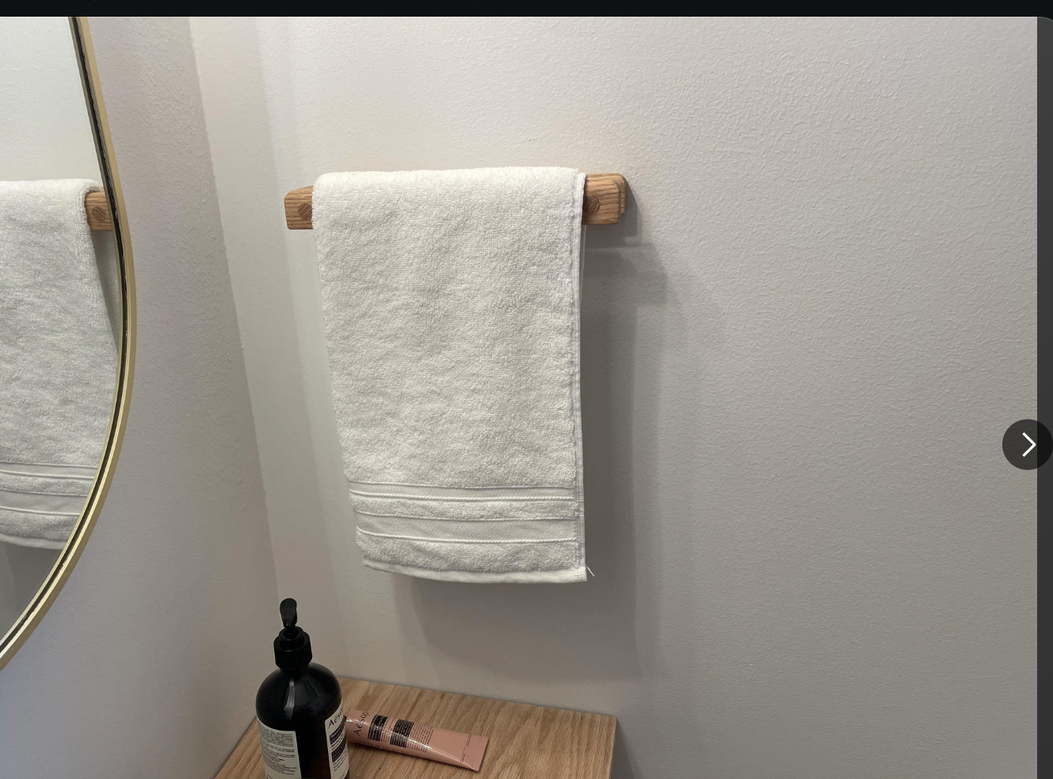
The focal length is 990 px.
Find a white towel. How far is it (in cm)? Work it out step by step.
Location: (458, 366)
Endpoints: (436, 170), (483, 581)
Size in pixels = sqrt((483 - 436)^2 + (581 - 170)^2) = 414 px
Actual size ≈ 36.4 cm
Distance = focal length * actual size / size in pixels = 990 * 36.4 / 414 = 87.0 cm
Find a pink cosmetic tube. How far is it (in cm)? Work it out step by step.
Location: (416, 739)
Endpoints: (348, 724), (482, 754)
Size in pixels = sqrt((482 - 348)^2 + (754 - 724)^2) = 137 px
Actual size ≈ 13.9 cm
Distance = focal length * actual size / size in pixels = 990 * 13.9 / 137 = 100.4 cm
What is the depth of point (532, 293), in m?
0.843
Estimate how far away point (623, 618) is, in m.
1.016
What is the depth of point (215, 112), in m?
0.941
